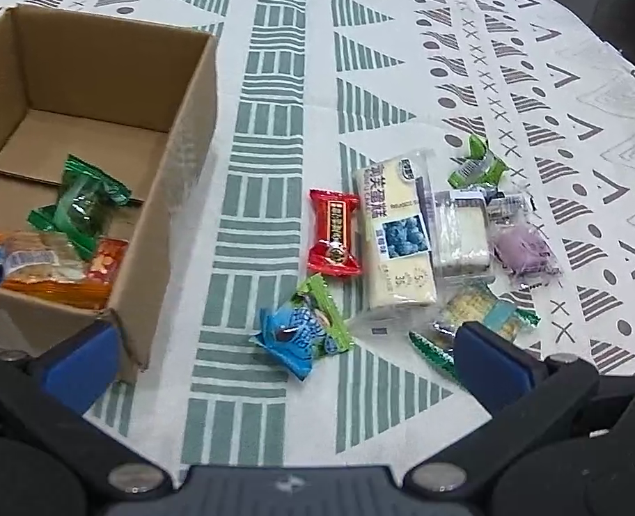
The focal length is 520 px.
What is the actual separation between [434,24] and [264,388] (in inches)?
17.45

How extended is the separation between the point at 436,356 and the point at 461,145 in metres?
0.206

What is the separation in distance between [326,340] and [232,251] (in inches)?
3.33

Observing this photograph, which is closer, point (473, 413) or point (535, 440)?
point (535, 440)

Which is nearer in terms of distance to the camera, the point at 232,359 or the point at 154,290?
the point at 154,290

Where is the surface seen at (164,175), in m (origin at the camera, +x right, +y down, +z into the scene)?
(-0.071, -0.038, 0.232)

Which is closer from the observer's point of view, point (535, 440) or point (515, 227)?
point (535, 440)

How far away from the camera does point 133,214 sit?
0.317m

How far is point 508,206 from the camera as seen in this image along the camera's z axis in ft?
1.228

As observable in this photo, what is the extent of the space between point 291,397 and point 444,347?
97mm

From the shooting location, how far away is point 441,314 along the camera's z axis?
0.312 meters

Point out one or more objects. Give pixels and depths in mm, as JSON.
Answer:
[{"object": "long cream bar", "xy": [397, 242], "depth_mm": 314}, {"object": "cardboard box", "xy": [184, 127], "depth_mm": 255}, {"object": "blue-and-green packet", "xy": [304, 327], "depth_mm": 275}, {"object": "green packet", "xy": [81, 202], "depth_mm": 283}, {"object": "purple packet", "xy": [526, 249], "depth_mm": 346}]

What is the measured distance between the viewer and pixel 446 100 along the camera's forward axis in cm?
45.2

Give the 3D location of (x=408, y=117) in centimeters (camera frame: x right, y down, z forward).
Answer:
(7.9, -12.0, 43.2)

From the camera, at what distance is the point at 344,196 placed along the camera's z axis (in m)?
0.348

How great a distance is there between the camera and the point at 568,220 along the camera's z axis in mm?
399

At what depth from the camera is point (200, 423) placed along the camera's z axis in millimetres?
264

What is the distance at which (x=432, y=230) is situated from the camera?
13.17 inches
